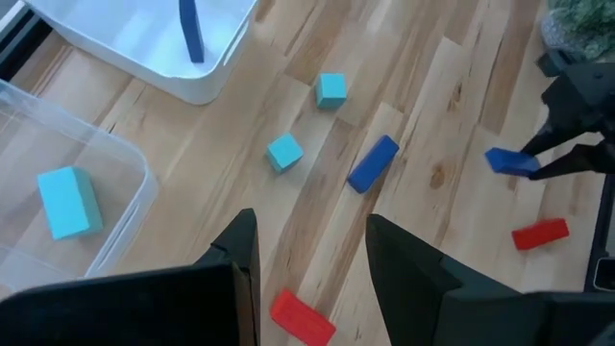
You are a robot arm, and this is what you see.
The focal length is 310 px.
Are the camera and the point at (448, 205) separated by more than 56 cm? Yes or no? no
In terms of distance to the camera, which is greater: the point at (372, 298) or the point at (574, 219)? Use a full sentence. Ranking the point at (372, 298) and the point at (574, 219) by depth, the farther comes out as the point at (574, 219).
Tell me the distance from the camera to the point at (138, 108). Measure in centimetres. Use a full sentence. The camera is separated from the point at (138, 108) by 34 cm.
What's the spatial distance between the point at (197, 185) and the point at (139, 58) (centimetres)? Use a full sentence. From the point at (197, 185) to the point at (139, 58) it is 16 cm.
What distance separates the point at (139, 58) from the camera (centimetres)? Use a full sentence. The point at (139, 58) is at a depth of 35 cm.
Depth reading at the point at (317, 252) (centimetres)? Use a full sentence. Seen from the camera, the point at (317, 252) lies at a depth of 35 cm.
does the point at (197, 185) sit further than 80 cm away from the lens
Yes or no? no
